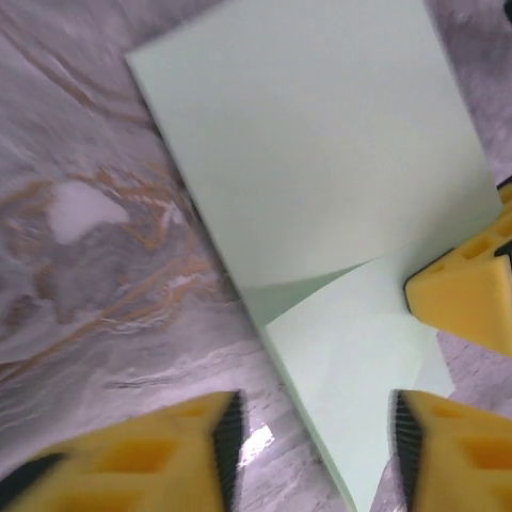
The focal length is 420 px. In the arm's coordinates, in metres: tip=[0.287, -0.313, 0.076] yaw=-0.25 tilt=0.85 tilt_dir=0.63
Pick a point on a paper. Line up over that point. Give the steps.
Paper: pixel (313, 120)
Going straight down, the gripper lands at: (207, 383)
Offset right in the picture ≈ 0.018 m
Offset up in the picture ≈ 0.087 m
Picture right, in the arm's axes = (cos(yaw), sin(yaw)) = (cos(-0.25), sin(-0.25)) = (0.969, -0.247)
Picture up, in the arm's axes = (-sin(yaw), cos(yaw)) = (0.247, 0.969)
Move = offset right × picture right + offset up × picture up = 0.018 × (0.969, -0.247) + 0.087 × (0.247, 0.969) = (0.039, 0.080) m
Goal = tip + move = (0.287, -0.313) + (0.039, 0.080) = (0.326, -0.233) m
Length of the move = √(0.039² + 0.080²) = 0.089 m
Lined up before moving (within 0.02 m)? 0.089 ≥ 0.02, so no
